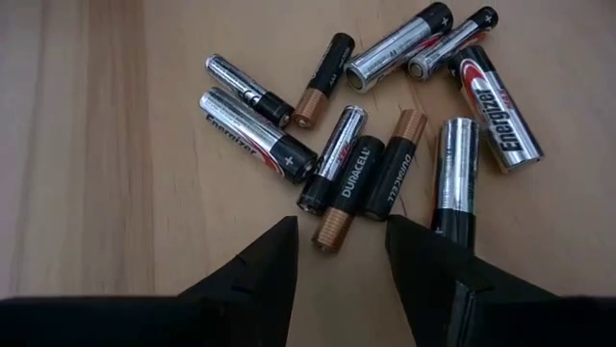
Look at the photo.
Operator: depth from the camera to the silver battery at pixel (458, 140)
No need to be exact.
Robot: Close to 4 in.
